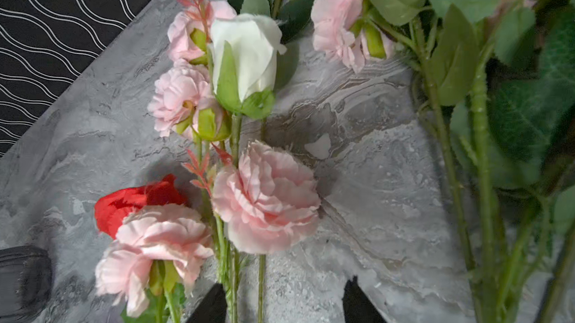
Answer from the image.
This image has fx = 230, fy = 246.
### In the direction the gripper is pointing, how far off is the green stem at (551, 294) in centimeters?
1.5 cm

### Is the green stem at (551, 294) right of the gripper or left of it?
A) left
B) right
B

